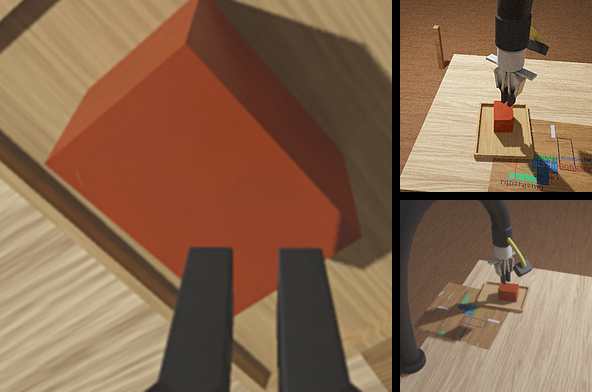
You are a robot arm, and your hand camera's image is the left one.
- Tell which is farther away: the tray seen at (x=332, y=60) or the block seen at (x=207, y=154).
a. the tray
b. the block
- a
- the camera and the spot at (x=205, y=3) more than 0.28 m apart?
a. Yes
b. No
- b
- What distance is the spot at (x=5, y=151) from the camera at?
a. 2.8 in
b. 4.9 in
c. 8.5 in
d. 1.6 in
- c
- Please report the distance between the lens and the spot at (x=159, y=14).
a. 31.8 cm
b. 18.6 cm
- b
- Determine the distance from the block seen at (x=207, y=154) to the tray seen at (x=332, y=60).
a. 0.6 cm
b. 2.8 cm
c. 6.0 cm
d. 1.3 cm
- c
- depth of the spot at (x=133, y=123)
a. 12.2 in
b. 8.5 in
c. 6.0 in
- c
